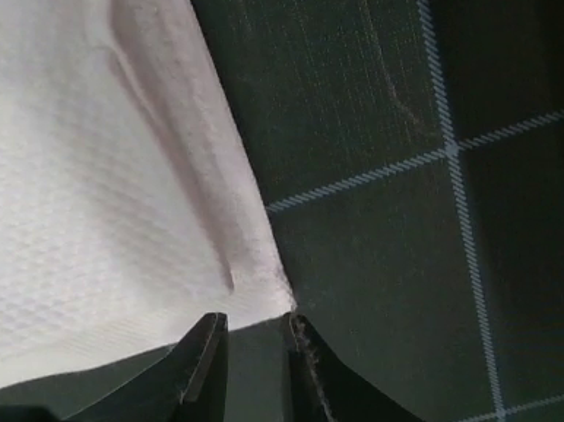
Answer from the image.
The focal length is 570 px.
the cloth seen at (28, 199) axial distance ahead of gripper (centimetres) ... 4.3
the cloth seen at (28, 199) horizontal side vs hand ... left
